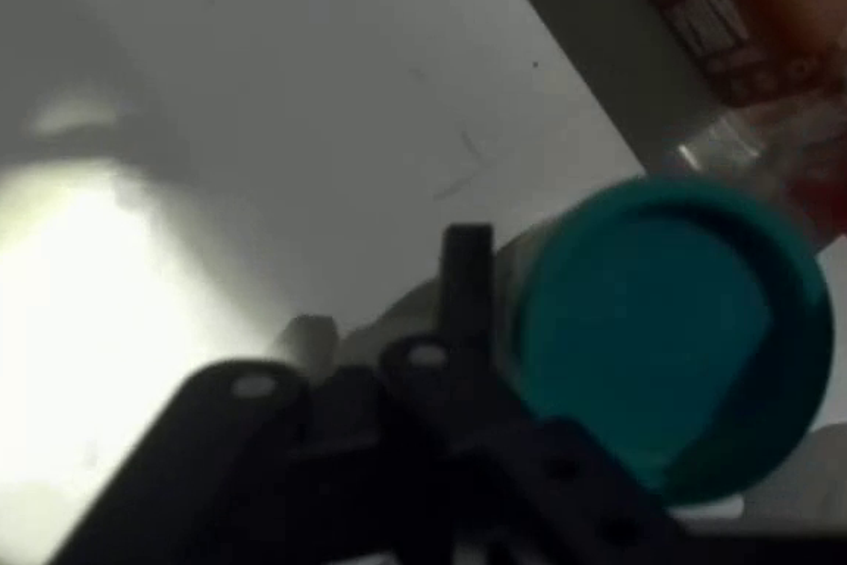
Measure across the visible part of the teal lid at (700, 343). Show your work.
True size ~ 5.2 cm
Edges: (547, 237), (813, 421)
Size in pixels = sqrt((813 - 547)**2 + (421 - 237)**2) = 323 px
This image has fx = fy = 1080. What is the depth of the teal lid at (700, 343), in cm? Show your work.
Distance from the camera = focal length * true size / size in pixels = 1080 * 5.2 / 323 = 17.4 cm
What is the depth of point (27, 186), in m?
0.200
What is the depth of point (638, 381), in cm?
16.5
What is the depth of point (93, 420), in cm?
20.1
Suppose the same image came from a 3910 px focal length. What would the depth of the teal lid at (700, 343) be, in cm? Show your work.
Distance from the camera = focal length * true size / size in pixels = 3910 * 5.2 / 323 = 62.9 cm
